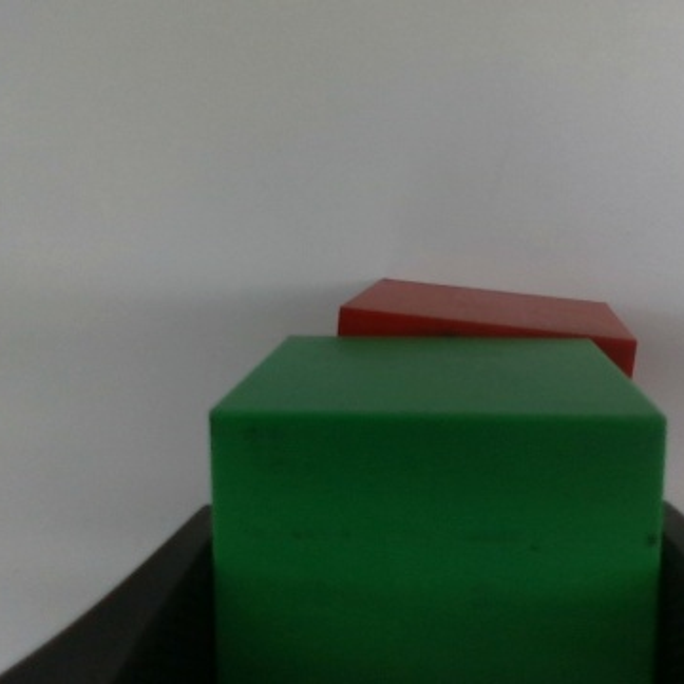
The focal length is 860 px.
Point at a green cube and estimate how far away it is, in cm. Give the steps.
Pixel: (436, 466)
Opposite edges: (215, 511), (660, 511)
Size in the image = 660 - 215 = 445 px
Actual size ≈ 5.1 cm
Distance = focal length · actual size / size in the image = 860 · 5.1 / 445 = 9.9 cm
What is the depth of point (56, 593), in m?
0.203
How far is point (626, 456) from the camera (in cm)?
9.8
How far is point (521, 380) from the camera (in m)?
0.117
